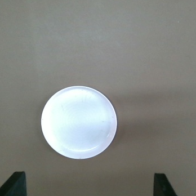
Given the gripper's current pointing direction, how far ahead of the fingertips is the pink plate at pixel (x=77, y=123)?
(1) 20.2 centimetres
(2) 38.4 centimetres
2
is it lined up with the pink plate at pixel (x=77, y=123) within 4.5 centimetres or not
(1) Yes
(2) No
2
